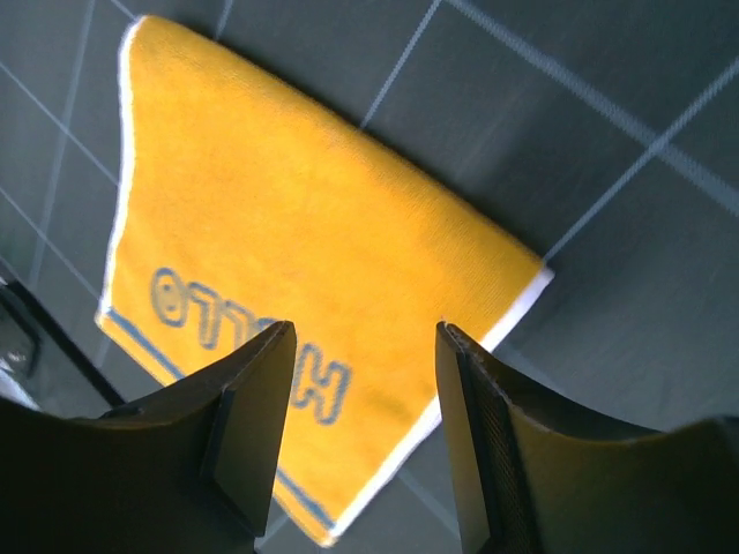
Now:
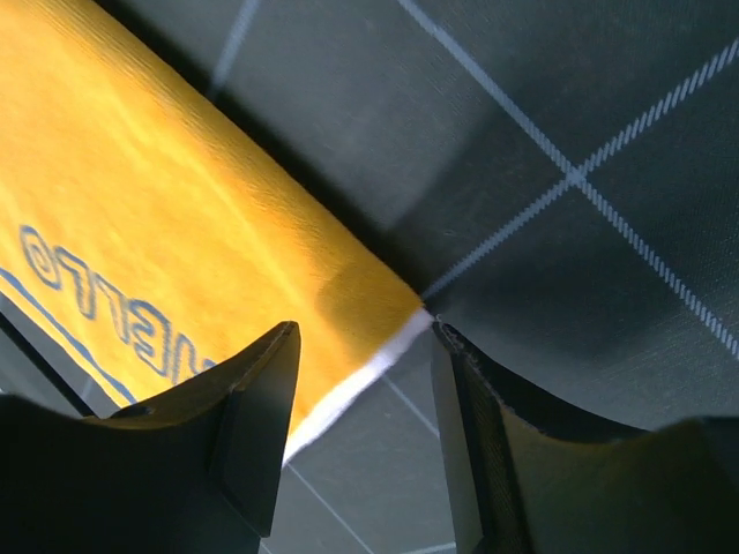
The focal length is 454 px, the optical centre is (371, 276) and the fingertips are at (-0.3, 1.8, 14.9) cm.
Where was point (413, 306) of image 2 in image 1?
[534, 271]
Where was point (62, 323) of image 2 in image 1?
[175, 361]
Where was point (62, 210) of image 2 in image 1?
[204, 247]
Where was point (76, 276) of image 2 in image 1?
[205, 307]
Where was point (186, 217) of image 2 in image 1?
[327, 230]
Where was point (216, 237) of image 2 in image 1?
[354, 243]
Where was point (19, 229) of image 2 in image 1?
[153, 273]
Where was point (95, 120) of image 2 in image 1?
[257, 163]
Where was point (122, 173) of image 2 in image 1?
[272, 203]
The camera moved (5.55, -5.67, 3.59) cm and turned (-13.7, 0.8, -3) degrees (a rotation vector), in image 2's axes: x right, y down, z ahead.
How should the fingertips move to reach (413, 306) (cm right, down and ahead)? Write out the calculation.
Same point in image 1: (534, 271)
Lens distortion: small
Corrected for the turn = (534, 271) rotated by (13.7, -0.8, 3) degrees = (534, 169)
Shift in y = 169 - 306 = -137 px
Pixels from centre = 169 - 276 = -107 px
Depth = (focal length * move down - pixels from centre * move ahead) / shift = (454 * (-5.67) - (-107) * 3.59) / (-137) = (-2574.18 - (-384.13)) / (-137) = -2190.05 / (-137) = 16.0 cm
Right of the camera = (x - centre x) * depth / focal length = (413 - 371) * 16.0 / 454 = 1.5 cm
Down from the camera = (y - centre y) * depth / focal length = (306 - 276) * 16.0 / 454 = 1.1 cm
From the fingertips = (right, down, depth) - fingertips = (1.5, 1.1, 16.0) - (-0.3, 1.8, 14.9) = (1.8, -0.7, 1.1) cm
Between the fingers? maybe
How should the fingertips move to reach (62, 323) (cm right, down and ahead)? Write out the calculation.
Same point in image 1: (175, 361)
Lens distortion: small
Corrected for the turn = (175, 361) rotated by (13.7, -0.8, 3) degrees = (169, 241)
Shift in x = 169 - 62 = 107 px
Pixels from centre = 169 - 371 = -202 px
Depth = (focal length * move right - pixels from centre * move ahead) / shift = (454 * 5.55 - (-202) * 3.59) / 107 = (2519.7 - (-725.18)) / 107 = 3244.88 / 107 = 30.3 cm
Right of the camera ≈ -20.9 cm
Down from the camera ≈ 3.2 cm
From the fingertips = (right, down, depth) - fingertips = (-20.9, 3.2, 30.3) - (-0.3, 1.8, 14.9) = (-20.6, 1.4, 15.4) cm
Between the fingers? no
